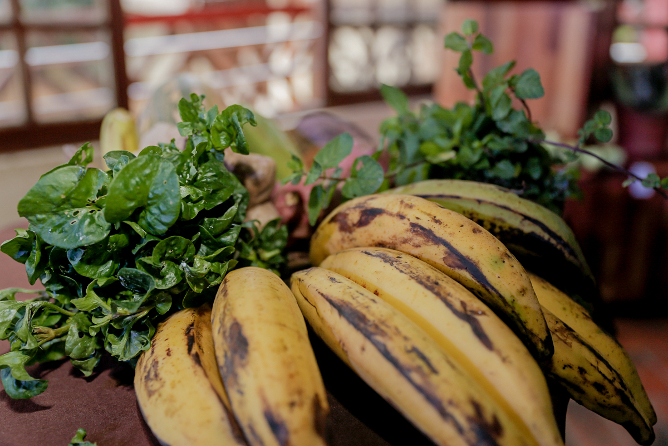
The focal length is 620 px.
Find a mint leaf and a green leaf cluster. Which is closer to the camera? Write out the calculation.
Mint leaf: pixel (364, 178), depth ≈ 57.7 cm
Green leaf cluster: pixel (456, 140), depth ≈ 64.5 cm
Comparison: 57.7 < 64.5
Closer to the camera: mint leaf
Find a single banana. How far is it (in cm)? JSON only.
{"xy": [442, 254], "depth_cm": 47.6}
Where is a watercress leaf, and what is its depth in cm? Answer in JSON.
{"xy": [67, 207], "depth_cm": 46.2}
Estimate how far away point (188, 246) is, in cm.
47.8
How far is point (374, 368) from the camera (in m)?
0.415
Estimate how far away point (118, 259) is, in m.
0.481
